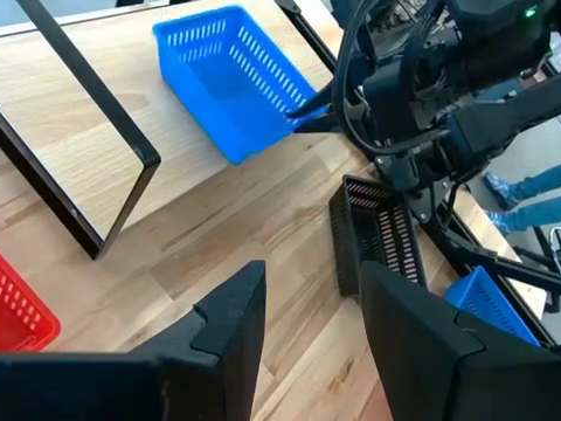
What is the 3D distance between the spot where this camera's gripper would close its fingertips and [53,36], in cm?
19.8

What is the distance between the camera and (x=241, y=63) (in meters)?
0.47

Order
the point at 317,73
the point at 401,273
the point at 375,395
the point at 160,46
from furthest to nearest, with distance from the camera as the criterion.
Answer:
the point at 317,73, the point at 401,273, the point at 375,395, the point at 160,46

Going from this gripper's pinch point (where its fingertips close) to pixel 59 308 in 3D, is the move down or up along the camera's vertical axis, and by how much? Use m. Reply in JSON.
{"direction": "down", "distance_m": 0.060}

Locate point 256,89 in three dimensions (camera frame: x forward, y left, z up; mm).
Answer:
(470, 29, 150)

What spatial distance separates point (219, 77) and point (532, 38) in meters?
0.32

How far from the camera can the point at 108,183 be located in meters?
0.33

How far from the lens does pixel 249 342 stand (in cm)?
7.7

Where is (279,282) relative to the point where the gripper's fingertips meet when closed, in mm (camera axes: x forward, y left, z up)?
(320, 12, -61)

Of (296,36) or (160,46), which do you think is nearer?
(160,46)

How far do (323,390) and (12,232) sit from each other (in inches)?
13.14

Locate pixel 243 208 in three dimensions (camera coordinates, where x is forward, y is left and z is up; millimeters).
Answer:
(444, 43, 2)

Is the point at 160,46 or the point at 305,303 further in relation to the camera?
the point at 305,303

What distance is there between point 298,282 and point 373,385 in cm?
15.0

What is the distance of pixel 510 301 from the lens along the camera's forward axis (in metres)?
0.64

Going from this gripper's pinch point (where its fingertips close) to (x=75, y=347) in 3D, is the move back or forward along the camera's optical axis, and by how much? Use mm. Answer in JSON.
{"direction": "forward", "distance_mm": 197}

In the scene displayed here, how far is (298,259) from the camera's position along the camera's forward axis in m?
0.46

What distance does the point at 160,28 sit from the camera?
37.1cm

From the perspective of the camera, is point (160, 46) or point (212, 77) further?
point (212, 77)

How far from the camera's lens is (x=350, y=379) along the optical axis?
1.396 feet

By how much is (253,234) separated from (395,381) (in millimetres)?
361

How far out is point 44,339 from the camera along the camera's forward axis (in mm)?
253

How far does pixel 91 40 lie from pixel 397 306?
0.41m

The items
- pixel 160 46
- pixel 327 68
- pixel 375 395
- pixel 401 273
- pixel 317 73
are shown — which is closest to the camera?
pixel 160 46

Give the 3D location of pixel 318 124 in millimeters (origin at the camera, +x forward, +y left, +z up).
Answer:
(431, -43, 98)

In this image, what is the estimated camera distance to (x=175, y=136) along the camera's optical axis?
38.0cm

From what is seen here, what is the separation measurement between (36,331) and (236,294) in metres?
0.28
